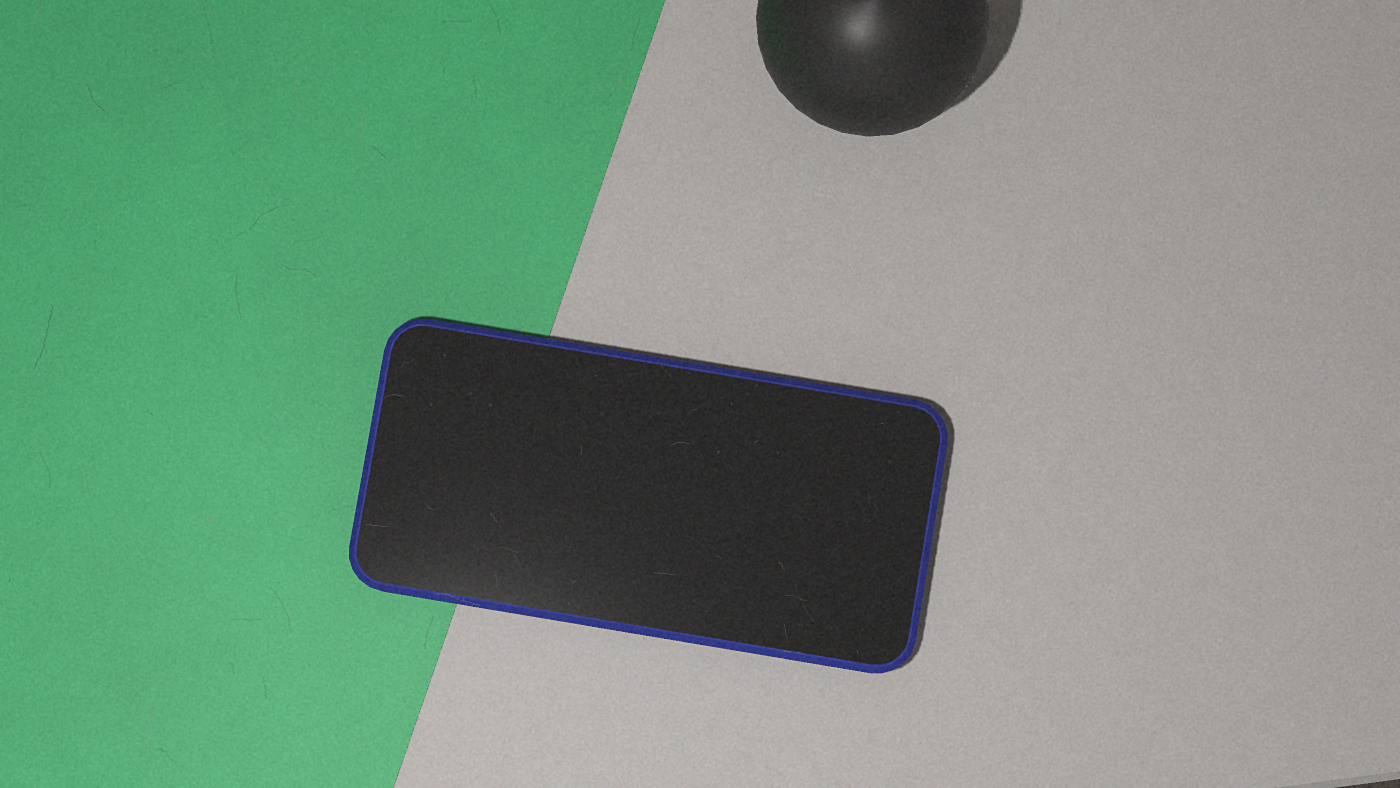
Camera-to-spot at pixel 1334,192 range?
About 83.4 cm.
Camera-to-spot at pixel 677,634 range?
About 81.5 cm.
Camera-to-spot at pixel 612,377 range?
About 82.1 cm.
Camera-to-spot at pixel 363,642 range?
About 82.3 cm.
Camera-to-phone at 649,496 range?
About 81.8 cm.
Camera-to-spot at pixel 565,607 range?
About 81.5 cm.
